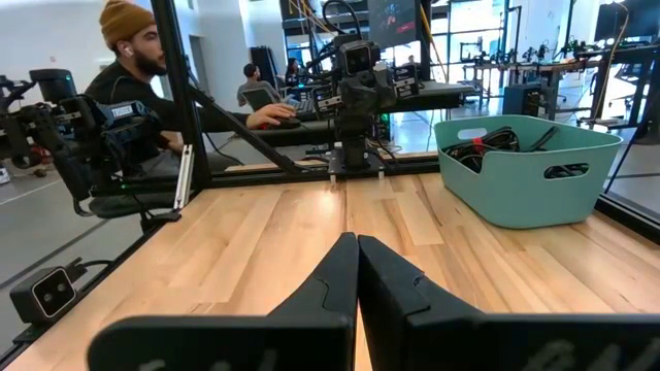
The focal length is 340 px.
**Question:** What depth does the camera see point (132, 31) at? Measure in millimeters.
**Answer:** about 980 millimeters

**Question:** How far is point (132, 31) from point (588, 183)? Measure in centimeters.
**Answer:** about 115.7 centimeters

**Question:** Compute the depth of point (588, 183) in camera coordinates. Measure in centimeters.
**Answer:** about 42.3 centimeters

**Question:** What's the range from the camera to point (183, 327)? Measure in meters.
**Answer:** about 0.036 meters

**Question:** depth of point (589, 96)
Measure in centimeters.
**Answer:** about 361.2 centimeters

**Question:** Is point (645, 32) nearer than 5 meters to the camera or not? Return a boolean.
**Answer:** true

